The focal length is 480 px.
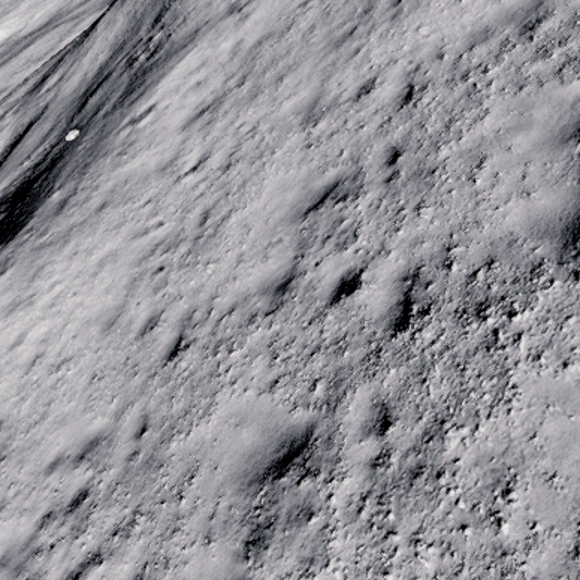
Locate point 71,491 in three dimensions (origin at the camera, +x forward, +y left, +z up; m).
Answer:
(8.05, 3.48, -3.19)

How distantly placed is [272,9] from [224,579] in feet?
42.0

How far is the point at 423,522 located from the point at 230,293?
4.66 meters

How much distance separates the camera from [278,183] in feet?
29.1

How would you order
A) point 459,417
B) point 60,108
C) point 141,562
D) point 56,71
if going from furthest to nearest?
point 56,71
point 60,108
point 141,562
point 459,417

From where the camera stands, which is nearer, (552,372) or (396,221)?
(552,372)

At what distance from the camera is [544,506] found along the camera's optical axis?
4304 mm

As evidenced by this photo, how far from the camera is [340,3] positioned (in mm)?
10576

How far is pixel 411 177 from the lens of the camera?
23.1 ft

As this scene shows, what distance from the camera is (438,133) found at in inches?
280

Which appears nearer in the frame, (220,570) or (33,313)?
(220,570)

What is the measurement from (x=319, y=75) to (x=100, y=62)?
17.1 metres

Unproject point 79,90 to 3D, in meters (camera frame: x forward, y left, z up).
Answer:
(22.10, 9.64, 9.27)

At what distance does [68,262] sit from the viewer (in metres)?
11.8

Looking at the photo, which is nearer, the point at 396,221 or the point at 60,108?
the point at 396,221

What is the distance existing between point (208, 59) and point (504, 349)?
1192 centimetres

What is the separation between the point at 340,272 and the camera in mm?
6998

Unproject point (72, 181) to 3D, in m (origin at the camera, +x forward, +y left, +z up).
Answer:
(14.26, 6.36, 3.23)

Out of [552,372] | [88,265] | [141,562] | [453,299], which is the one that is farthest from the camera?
[88,265]

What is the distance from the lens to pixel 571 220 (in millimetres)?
5318

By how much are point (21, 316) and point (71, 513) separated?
5616mm

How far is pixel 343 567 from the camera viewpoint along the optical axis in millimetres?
5103

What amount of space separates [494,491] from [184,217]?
308 inches
